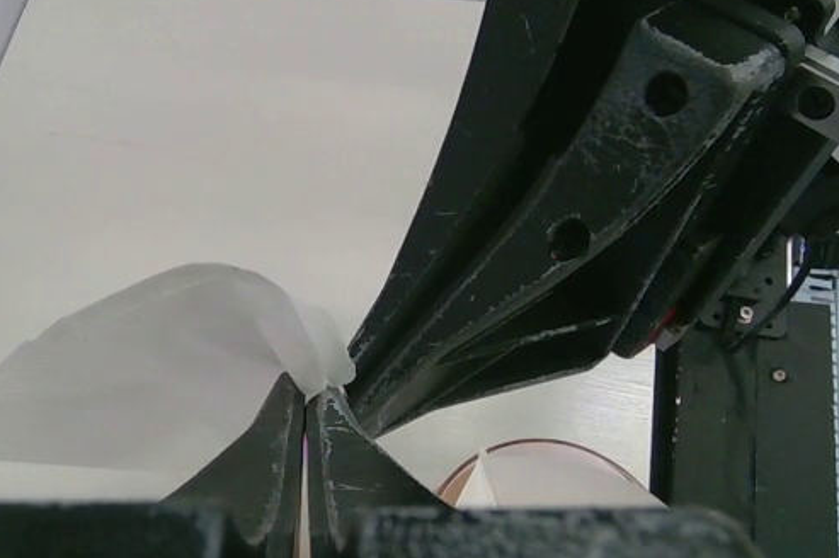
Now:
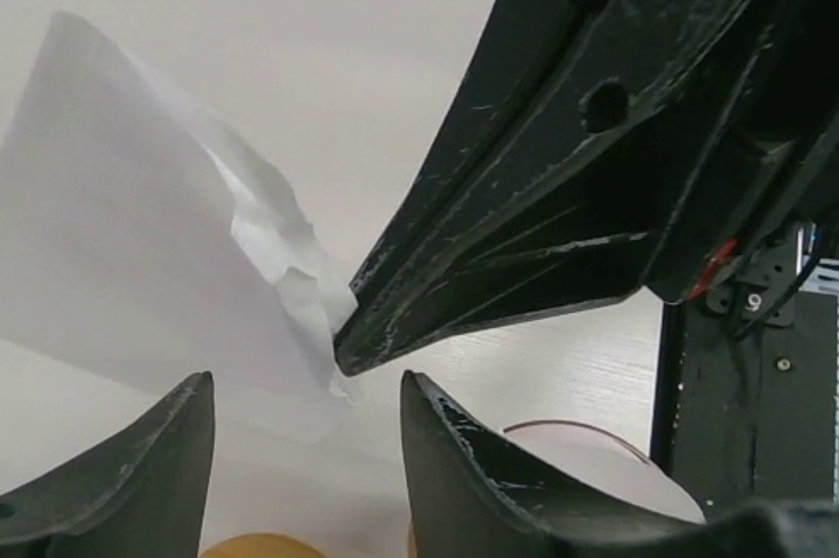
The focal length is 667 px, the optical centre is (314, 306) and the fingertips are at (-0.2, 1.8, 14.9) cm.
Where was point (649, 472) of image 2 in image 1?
[631, 488]
